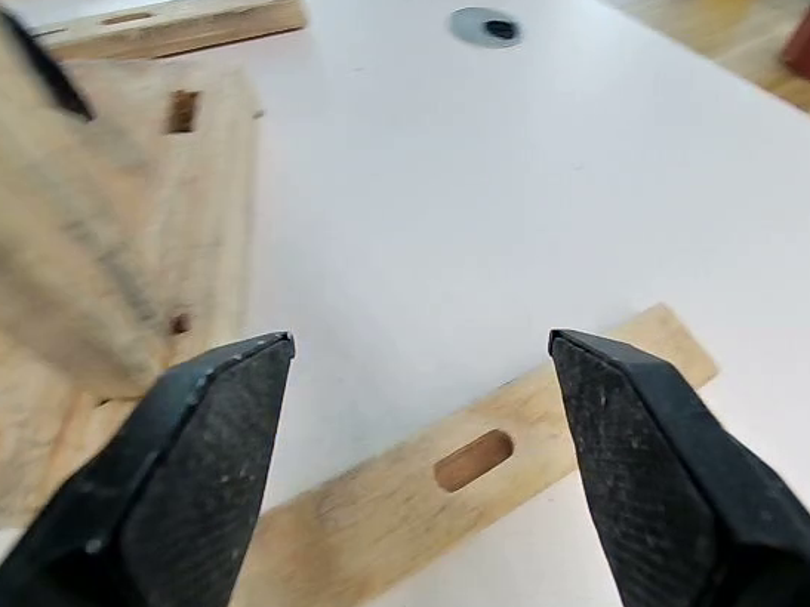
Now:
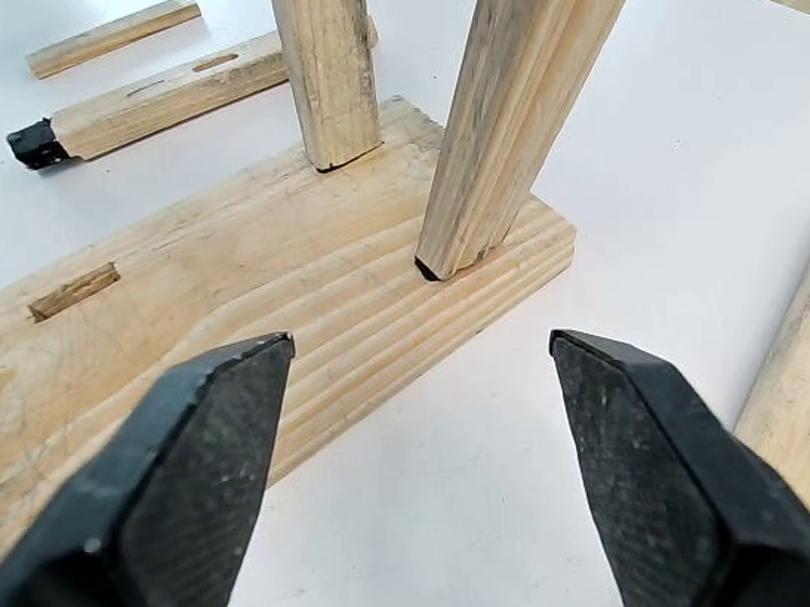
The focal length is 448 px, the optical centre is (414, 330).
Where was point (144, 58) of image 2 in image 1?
[59, 3]
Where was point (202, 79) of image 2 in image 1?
[106, 33]
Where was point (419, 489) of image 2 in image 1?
hidden
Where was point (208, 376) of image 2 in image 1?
on the gripper
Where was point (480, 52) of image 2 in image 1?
moved
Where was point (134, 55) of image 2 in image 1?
out of view
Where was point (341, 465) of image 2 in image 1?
hidden
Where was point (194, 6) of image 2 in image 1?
out of view
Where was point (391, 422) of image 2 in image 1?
hidden
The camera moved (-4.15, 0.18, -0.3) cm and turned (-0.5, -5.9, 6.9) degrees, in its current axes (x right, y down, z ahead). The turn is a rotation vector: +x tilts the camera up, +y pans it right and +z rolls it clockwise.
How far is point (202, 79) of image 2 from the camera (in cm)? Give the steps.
Same point in image 1: (106, 33)
Lens distortion: small
Without the rotation = (106, 33) rotated by (0.5, 5.9, -6.9) degrees = (137, 81)
Parallax in x = 137 - 202 = -65 px
Pixels from centre = 137 - 414 = -277 px
Depth = (focal length * move right - pixels from centre * move ahead) / parallax = (448 * (-4.15) - (-277) * (-0.3)) / (-65) = (-1859.2 - 83.1) / (-65) = -1942.3 / (-65) = 29.9 cm
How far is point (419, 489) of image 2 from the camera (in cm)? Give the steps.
Same point in image 1: hidden, so can't triangulate
Depth: about 16.2 cm
